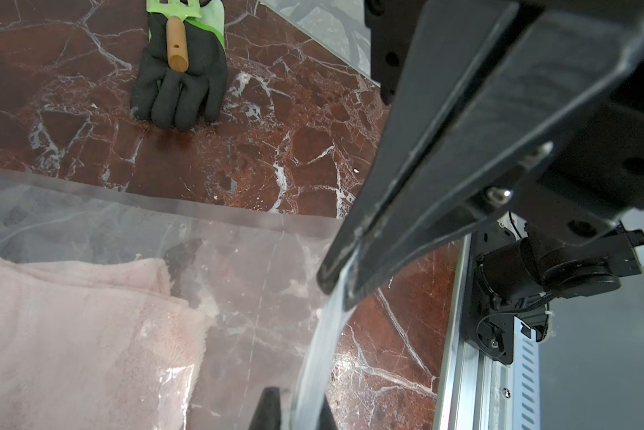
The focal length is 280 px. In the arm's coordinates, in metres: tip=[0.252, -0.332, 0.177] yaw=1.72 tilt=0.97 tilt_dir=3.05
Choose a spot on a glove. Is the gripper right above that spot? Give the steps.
Glove: at (179, 89)
Where the gripper would land: (229, 394)
Offset right in the image: about -0.089 m
Offset up in the image: about 0.304 m
Image right, in the arm's axes = (cos(yaw), sin(yaw)) = (cos(1.72), sin(1.72)) = (-0.149, 0.989)
Image up, in the arm's axes = (-sin(yaw), cos(yaw)) = (-0.989, -0.149)
Move = offset right * image right + offset up * image up = -0.089 * (-0.149, 0.989) + 0.304 * (-0.989, -0.149) = (-0.287, -0.133) m
New position = tip + move = (0.252, -0.332) + (-0.287, -0.133) = (-0.035, -0.465) m
Distance to move = sqrt((-0.287)^2 + (-0.133)^2) = 0.316 m
Lined up (within 0.02 m)? 0.316 >= 0.02, so no
